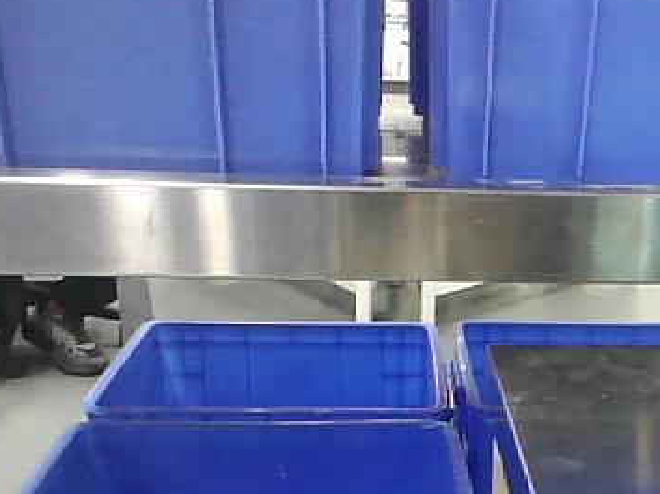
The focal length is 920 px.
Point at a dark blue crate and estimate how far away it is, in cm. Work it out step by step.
Location: (181, 371)
Edge pixels: (107, 371), (444, 371)
Span in pixels = 444 - 107 = 337 px
True span ≈ 42.5 cm
Distance = focal length × true span / span in pixels = 920 × 42.5 / 337 = 116.0 cm
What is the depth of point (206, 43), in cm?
57.4
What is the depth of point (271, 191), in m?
0.56
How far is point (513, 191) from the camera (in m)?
0.57
